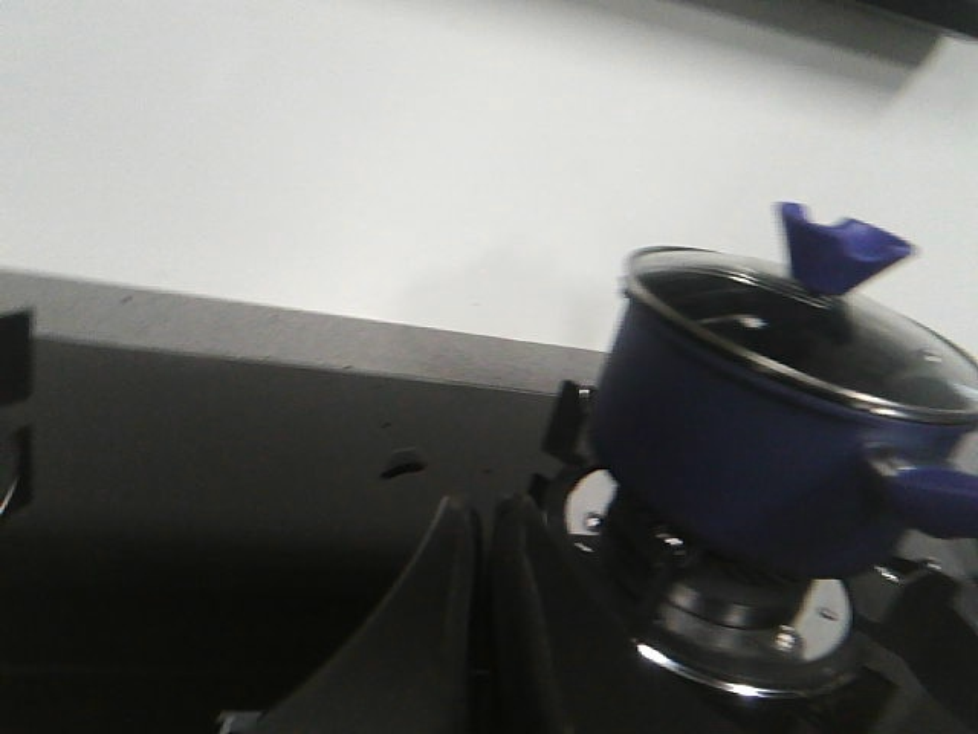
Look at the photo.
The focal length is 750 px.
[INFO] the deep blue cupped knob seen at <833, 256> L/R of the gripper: right
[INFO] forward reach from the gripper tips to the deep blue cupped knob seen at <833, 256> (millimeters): 208
